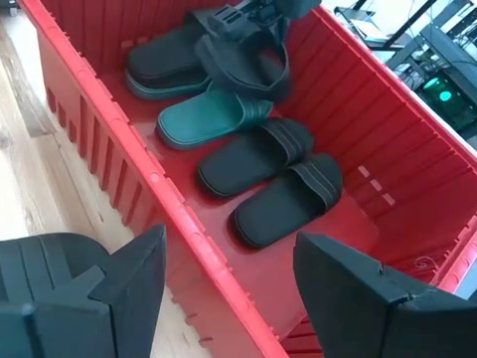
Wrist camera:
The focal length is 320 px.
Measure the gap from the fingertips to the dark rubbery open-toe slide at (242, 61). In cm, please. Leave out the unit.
41.0
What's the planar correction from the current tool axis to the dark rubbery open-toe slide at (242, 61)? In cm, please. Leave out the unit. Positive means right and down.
[5.3, -5.5]
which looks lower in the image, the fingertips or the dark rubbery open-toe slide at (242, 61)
the fingertips
